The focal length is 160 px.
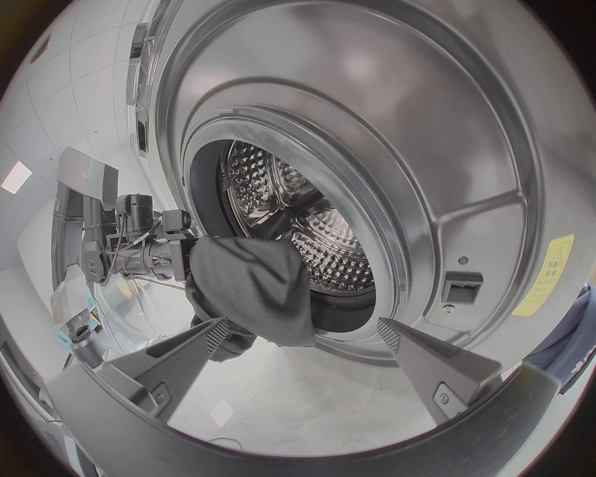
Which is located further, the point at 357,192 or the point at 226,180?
the point at 226,180

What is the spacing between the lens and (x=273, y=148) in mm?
82

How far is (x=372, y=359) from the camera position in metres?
0.189

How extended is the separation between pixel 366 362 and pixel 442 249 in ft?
0.769

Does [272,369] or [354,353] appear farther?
[272,369]

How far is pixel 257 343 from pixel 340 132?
2.476 ft

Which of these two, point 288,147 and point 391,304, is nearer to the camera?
point 288,147

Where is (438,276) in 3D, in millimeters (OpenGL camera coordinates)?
(78, -21, -72)

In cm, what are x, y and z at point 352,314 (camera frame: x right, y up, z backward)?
(7.9, -11.2, -21.8)

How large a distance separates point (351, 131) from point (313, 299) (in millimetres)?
296

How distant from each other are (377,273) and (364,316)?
125mm

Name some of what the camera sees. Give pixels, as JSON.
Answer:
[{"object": "yellow label", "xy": [549, 274]}, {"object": "garment", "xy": [255, 298]}, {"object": "open door", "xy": [404, 74]}]

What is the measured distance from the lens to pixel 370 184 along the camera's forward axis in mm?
69

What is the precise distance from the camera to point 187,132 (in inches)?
5.05

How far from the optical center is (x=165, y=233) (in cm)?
18.3

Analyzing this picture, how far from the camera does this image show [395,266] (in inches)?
3.30

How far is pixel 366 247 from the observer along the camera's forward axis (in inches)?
3.45

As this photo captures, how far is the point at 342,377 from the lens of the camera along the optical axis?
1.238 feet
